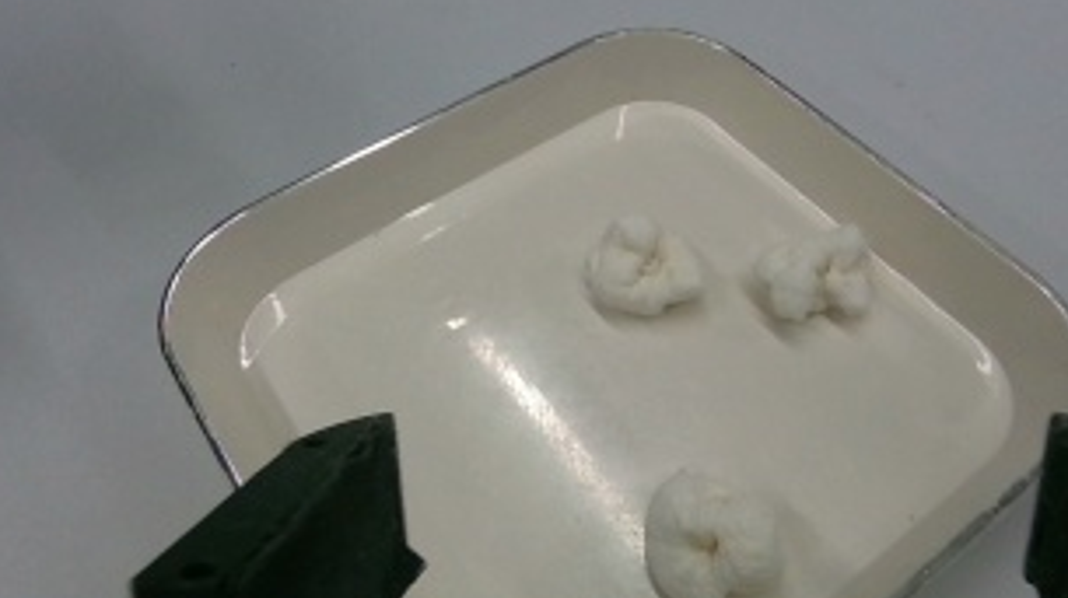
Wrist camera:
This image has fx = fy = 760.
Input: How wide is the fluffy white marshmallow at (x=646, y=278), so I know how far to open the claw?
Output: roughly 2.3 cm
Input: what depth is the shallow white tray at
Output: Looks like 17.8 cm.
